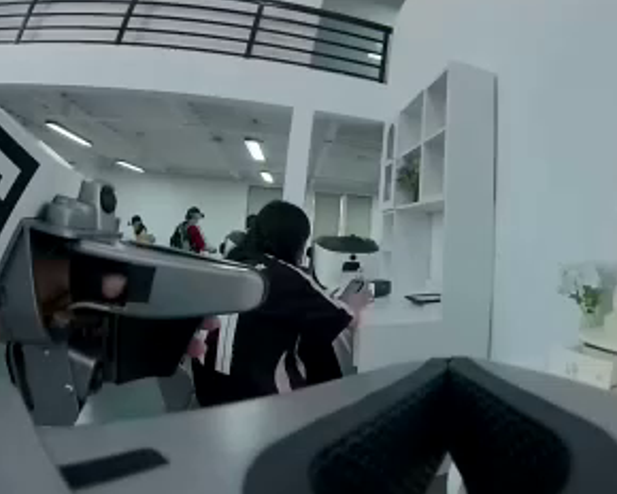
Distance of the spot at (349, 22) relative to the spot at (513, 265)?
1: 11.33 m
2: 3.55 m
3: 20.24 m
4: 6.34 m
2: 3.55 m
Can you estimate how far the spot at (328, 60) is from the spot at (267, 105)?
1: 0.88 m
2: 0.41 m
1: 0.88 m
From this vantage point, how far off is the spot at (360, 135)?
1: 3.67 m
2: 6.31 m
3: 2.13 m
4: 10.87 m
1: 3.67 m
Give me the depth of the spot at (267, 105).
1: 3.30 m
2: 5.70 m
1: 3.30 m
